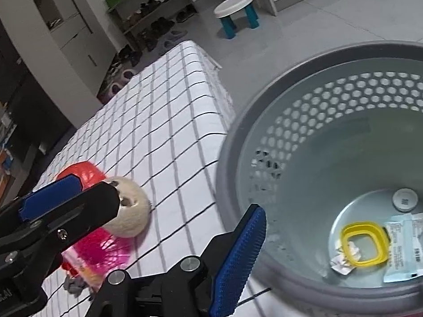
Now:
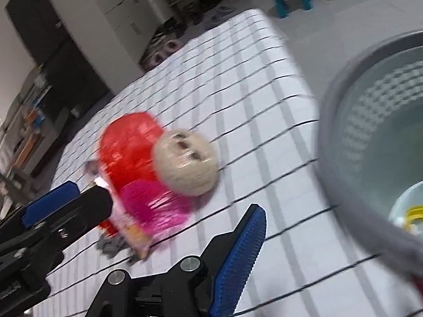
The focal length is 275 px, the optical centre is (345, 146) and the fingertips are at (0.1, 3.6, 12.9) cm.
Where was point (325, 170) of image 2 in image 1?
[223, 210]
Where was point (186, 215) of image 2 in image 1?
[127, 254]
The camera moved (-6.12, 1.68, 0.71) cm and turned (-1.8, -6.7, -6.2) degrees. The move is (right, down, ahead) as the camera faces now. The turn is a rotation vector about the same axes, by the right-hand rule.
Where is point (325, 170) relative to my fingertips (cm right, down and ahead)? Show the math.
Same point in image 1: (223, 210)
Lens distortion: too large to triangulate
Depth ≈ 19.1 cm
Right of the camera = (x - centre x) · depth / focal length = (325 - 345) · 19.1 / 275 = -1.4 cm
Down from the camera = (y - centre y) · depth / focal length = (170 - 146) · 19.1 / 275 = 1.7 cm
Offset = (right, down, depth) - fingertips = (-1.4, 1.7, 19.1) - (0.1, 3.6, 12.9) = (-1.5, -1.9, 6.2) cm
Between the fingers? no
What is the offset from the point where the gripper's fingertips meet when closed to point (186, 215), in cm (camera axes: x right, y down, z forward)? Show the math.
Same point in image 1: (127, 254)
Lens distortion: too large to triangulate
Depth ≈ 22.6 cm
Right of the camera ≈ -15.3 cm
Down from the camera ≈ 6.7 cm
Offset = (right, down, depth) - fingertips = (-15.3, 6.7, 22.6) - (0.1, 3.6, 12.9) = (-15.4, 3.1, 9.7) cm
Between the fingers? no
